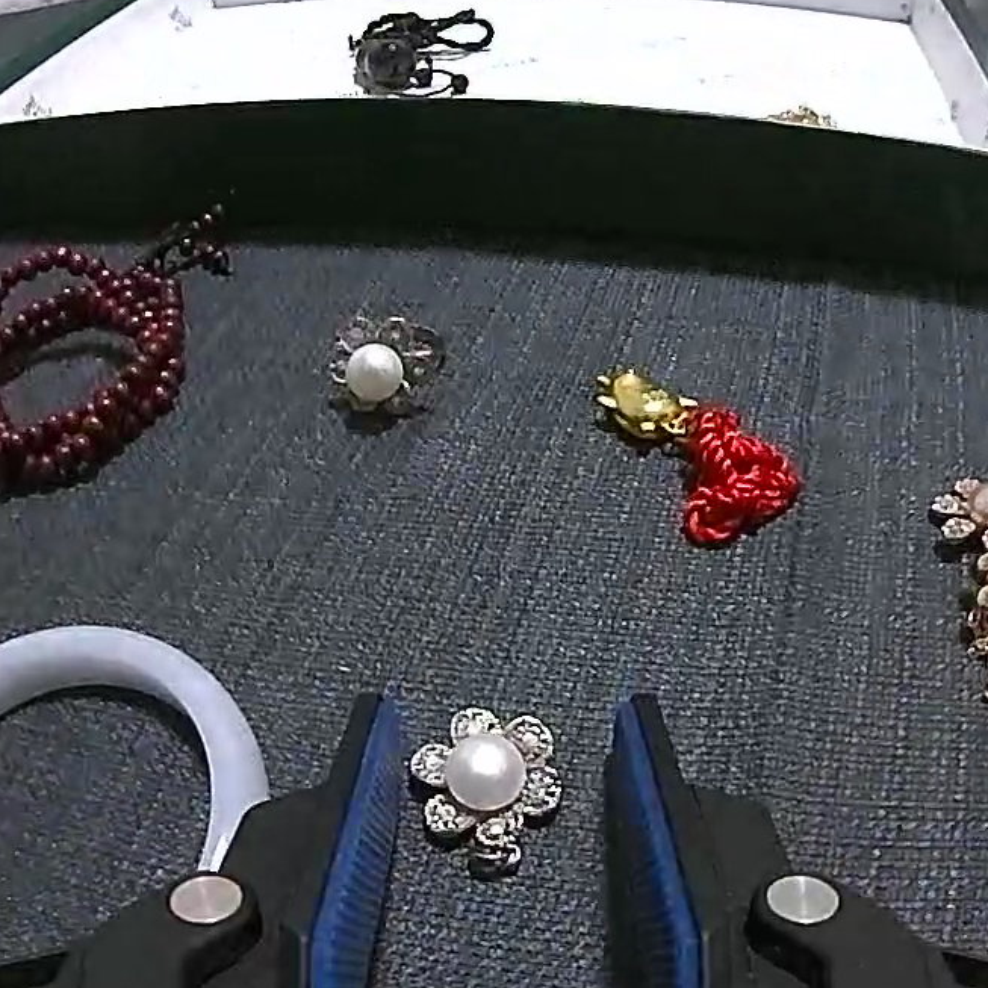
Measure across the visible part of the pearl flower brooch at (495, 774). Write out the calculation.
Physical size ≈ 2.2 cm
Edge pixels: (439, 841), (541, 722)
Apparent size = √((541 - 439)² + (841 - 722)²) = 157 px
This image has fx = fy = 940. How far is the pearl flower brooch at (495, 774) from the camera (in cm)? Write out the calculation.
Distance from the camera = focal length × physical size / apparent size = 940 × 2.2 / 157 = 13.2 cm
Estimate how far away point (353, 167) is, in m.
0.22
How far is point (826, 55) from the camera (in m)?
0.31
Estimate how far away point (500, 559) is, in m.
0.16
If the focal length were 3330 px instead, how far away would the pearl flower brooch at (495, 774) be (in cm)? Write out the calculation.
Distance from the camera = focal length × physical size / apparent size = 3330 × 2.2 / 157 = 46.7 cm
